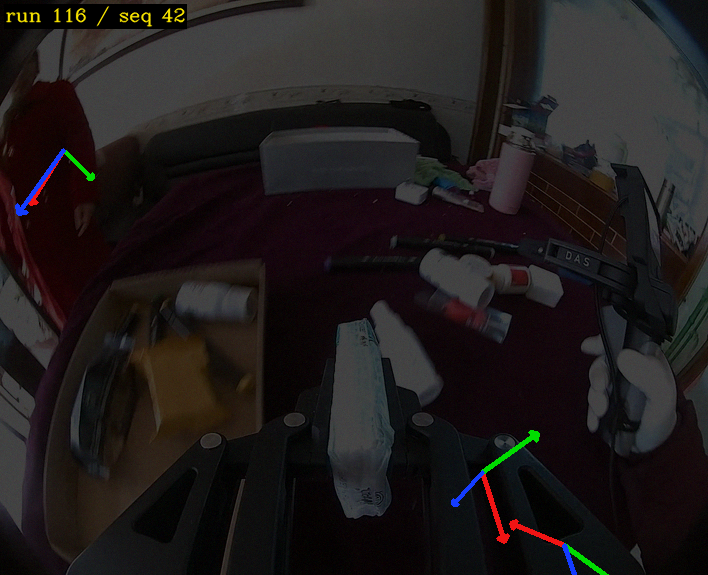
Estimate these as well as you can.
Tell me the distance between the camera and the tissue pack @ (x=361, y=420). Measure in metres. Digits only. 0.073
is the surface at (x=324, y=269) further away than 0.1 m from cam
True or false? True.
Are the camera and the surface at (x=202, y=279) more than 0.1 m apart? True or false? True.
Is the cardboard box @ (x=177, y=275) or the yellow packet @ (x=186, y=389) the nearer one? yellow packet
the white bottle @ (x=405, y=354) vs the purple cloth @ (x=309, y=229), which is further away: purple cloth
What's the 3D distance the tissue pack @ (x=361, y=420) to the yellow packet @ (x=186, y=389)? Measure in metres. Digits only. 0.150
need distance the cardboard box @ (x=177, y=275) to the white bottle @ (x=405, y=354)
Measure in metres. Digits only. 0.234
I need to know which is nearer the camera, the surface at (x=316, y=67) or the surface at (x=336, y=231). surface at (x=336, y=231)
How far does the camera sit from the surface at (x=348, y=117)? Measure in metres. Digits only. 1.246
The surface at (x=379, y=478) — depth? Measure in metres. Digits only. 0.067
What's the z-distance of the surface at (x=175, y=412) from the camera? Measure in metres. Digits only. 0.142
